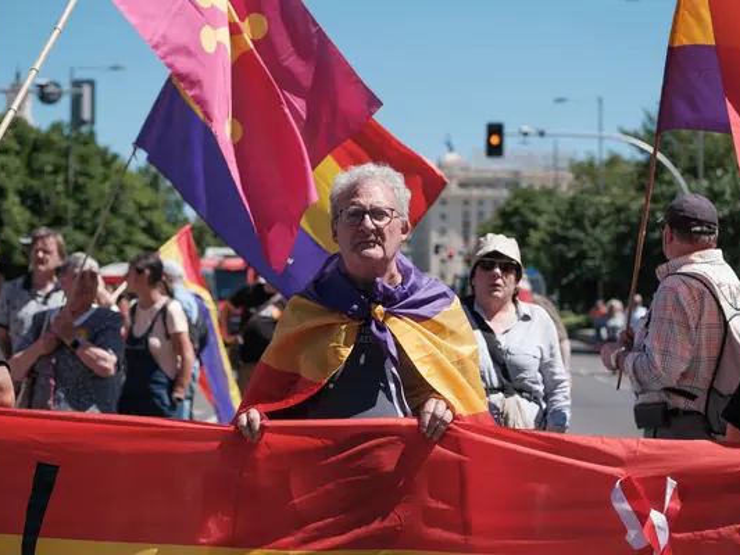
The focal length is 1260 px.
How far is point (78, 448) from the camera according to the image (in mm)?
4150

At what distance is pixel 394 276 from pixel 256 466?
77 centimetres

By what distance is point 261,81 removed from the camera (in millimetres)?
5972

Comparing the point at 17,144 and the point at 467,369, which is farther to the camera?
the point at 17,144

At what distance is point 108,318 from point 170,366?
1.72 m

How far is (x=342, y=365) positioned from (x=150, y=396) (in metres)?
4.64

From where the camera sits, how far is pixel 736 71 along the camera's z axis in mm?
5194

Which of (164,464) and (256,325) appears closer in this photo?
(164,464)

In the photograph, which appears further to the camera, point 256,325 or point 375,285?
point 256,325

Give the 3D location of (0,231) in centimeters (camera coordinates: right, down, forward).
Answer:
(-1353, -170, 4643)

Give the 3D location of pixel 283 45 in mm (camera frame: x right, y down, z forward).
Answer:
(-433, -1170, 6362)

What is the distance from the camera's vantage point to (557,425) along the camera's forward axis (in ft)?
19.9

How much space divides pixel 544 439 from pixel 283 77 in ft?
9.60

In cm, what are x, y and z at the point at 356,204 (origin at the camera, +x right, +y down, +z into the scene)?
(-5, -24, 410)

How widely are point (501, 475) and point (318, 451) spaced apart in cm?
60

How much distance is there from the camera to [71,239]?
51449 millimetres

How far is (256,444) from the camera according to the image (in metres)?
4.09

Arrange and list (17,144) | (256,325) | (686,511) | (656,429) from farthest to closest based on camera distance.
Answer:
1. (17,144)
2. (256,325)
3. (656,429)
4. (686,511)

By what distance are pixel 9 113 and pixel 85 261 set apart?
2.08 m

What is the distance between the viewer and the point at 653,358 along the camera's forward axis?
16.6 feet

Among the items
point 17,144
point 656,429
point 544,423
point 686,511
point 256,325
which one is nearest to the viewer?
point 686,511

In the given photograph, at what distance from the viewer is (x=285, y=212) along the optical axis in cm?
585

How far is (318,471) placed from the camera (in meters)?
4.09
